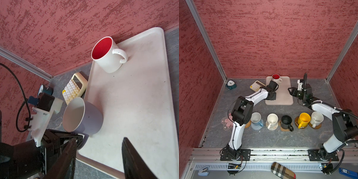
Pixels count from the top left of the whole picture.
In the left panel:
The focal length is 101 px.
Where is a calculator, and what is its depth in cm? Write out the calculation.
Pixel: (74, 88)
Opposite edges: (66, 103), (83, 76)
Apparent size = √((83 − 66)² + (103 − 76)²) = 32 px
Physical size ≈ 13.1 cm
Depth = focal length × physical size / apparent size = 101 × 13.1 / 32 = 41.3 cm
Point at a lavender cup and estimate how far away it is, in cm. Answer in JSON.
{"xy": [85, 117], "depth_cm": 24.7}
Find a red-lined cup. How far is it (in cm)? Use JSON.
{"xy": [108, 54], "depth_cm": 29.2}
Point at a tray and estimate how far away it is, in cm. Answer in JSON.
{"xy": [142, 108], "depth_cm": 24.6}
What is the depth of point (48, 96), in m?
0.207
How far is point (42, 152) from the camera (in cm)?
18.2
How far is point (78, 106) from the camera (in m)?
0.303
